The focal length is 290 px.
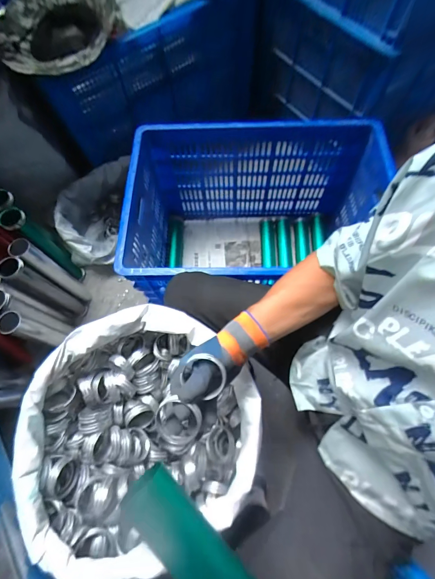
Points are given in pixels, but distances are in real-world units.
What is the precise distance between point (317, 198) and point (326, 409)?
766 mm

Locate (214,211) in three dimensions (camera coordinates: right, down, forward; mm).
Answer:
(-13, -287, 1061)

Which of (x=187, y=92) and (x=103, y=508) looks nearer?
(x=103, y=508)

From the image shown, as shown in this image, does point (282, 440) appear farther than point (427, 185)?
Yes

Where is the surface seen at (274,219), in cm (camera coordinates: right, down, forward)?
(21.4, -26.6, 109.0)

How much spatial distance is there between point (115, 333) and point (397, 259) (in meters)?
0.446

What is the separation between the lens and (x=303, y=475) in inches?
19.22

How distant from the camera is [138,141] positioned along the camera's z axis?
77.2cm

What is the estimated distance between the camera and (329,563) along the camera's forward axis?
394 mm

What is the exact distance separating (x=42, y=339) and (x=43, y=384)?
32.5cm

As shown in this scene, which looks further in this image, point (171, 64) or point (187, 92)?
point (187, 92)

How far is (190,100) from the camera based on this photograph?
42.73 inches

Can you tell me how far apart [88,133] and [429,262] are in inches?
41.01

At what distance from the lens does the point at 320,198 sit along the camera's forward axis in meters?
1.000

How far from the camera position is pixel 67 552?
41.3 centimetres

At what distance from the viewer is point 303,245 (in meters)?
1.040

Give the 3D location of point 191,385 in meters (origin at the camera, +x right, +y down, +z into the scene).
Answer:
(-0.032, 0.120, 0.360)

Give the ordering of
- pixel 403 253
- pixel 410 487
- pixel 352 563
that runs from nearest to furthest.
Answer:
pixel 403 253
pixel 410 487
pixel 352 563

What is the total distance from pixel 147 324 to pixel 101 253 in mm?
590

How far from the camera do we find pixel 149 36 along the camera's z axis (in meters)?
0.764

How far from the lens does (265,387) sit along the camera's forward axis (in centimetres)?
90.6

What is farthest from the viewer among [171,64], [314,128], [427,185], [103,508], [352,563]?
[171,64]

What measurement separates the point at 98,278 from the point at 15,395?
0.455m
